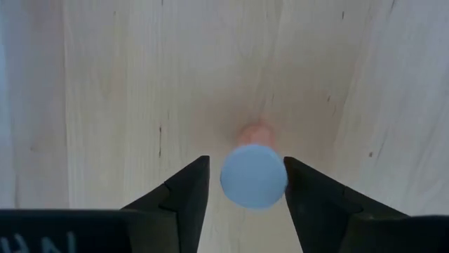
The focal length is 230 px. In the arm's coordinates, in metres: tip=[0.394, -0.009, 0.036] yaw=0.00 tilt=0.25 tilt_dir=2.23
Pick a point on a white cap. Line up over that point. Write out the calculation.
White cap: at (254, 175)
Going straight down, the gripper lands at: (247, 168)
Gap right in the picture ≈ 0.004 m
Gap up in the picture ≈ 0.004 m
Picture right, in the arm's axes = (cos(yaw), sin(yaw)) = (cos(0.00), sin(0.00)) = (1.000, 0.000)
Picture up, in the arm's axes = (-sin(yaw), cos(yaw)) = (0.000, 1.000)
Move = gap right * picture right + gap up * picture up = 0.004 * (1.000, 0.000) + 0.004 * (0.000, 1.000) = (0.004, 0.004) m
Goal = tip + move = (0.394, -0.009) + (0.004, 0.004) = (0.398, -0.005) m
Distance to move = sqrt(0.004^2 + 0.004^2) = 0.006 m
Already lined up (within 0.02 m)? 0.006 < 0.02, so yes
